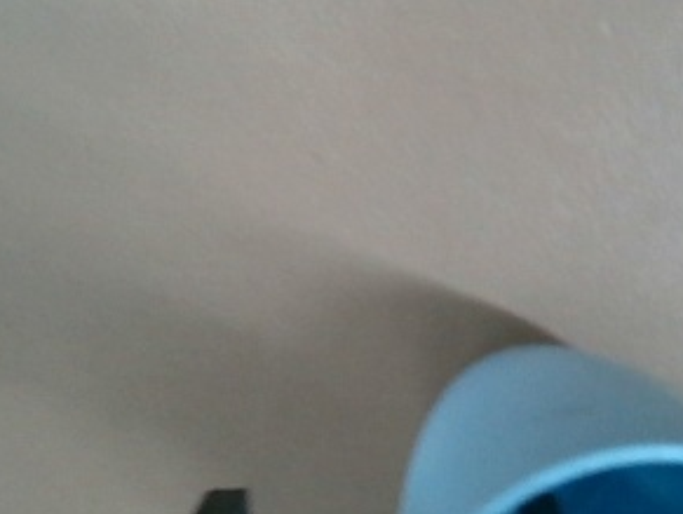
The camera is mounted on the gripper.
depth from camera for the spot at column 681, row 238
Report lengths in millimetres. 215 millimetres or so.
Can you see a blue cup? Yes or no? yes
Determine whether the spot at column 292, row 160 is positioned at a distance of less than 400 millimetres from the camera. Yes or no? yes
